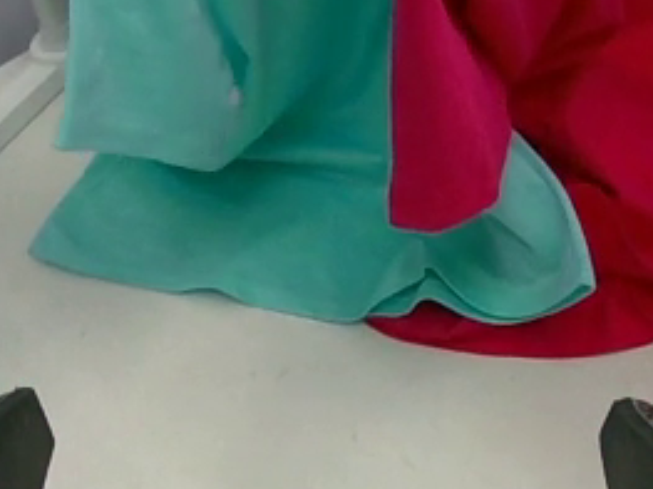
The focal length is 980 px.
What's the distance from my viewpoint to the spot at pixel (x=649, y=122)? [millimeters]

672 mm

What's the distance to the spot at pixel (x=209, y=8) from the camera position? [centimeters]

54.7 cm

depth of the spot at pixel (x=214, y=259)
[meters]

0.666 m

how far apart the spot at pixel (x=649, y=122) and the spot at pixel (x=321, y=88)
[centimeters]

22.8 cm

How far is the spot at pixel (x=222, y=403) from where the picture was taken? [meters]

0.587 m

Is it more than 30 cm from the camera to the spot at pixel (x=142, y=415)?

yep

